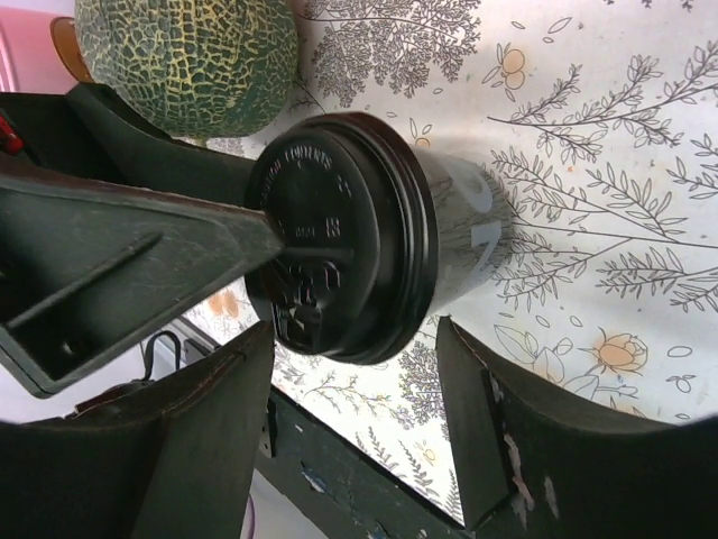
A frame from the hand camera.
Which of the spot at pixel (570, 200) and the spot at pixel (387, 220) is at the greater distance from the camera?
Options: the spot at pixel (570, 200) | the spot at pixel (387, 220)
the spot at pixel (570, 200)

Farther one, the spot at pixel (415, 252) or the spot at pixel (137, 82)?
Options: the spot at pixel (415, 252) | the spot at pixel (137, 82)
the spot at pixel (137, 82)

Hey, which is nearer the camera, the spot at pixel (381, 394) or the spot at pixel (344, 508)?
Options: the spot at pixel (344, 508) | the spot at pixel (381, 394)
the spot at pixel (381, 394)

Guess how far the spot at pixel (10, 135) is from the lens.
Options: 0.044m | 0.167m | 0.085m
0.167m

